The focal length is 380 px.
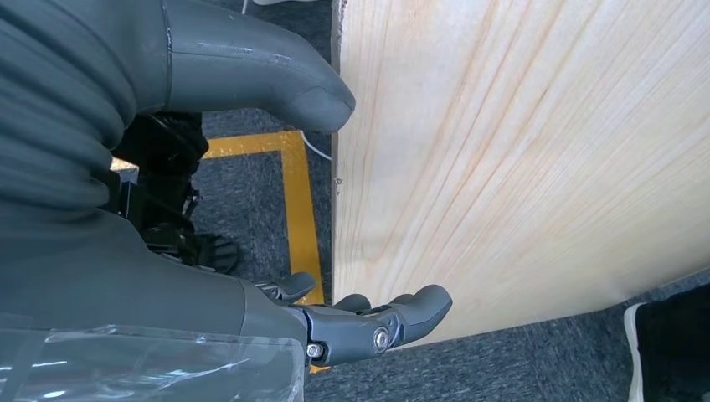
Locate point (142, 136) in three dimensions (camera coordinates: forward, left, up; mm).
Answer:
(389, 222, 65)

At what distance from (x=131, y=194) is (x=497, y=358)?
0.618 meters

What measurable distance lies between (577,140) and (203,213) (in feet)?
2.410

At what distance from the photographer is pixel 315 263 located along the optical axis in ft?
2.404

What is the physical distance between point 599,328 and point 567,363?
0.094m

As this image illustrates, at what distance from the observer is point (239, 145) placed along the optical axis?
33.78 inches

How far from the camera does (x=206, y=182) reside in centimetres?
80.9

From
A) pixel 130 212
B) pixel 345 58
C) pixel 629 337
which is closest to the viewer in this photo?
pixel 345 58

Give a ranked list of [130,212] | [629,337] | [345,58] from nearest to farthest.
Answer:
[345,58] → [130,212] → [629,337]

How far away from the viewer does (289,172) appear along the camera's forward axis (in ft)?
2.711

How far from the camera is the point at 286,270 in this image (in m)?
0.725

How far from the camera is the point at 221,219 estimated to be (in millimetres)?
771

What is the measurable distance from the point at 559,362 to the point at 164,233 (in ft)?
2.175

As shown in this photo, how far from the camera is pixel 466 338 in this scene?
664 mm

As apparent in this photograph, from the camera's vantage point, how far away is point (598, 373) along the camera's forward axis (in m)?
0.641

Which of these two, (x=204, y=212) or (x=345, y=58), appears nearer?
(x=345, y=58)

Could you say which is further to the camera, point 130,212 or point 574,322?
point 574,322

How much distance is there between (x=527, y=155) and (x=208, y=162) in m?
0.775

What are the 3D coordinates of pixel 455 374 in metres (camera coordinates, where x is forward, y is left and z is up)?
(0.636, -0.170, -0.299)

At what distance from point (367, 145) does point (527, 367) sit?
0.651 metres

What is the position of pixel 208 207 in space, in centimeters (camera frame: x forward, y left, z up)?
(78.3, 30.8, -1.6)

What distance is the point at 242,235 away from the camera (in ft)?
2.477
